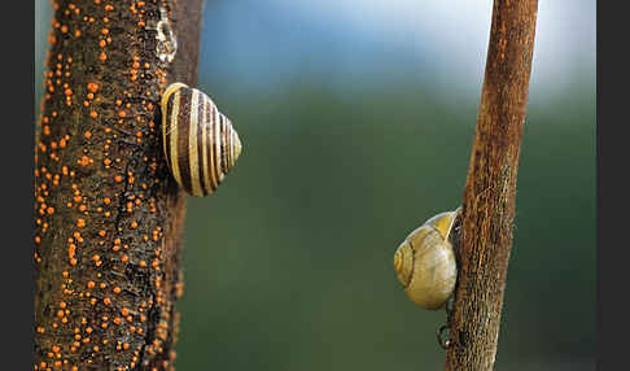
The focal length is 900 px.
Quick one: depth of the striped snail shell at (x=197, y=139)? Use cm. Roughly is fine. Spell it out. Answer: seventeen centimetres
longest dimension the striped snail shell at (x=197, y=139)
Use cm. Roughly is fine. Spell it out. Answer: two centimetres
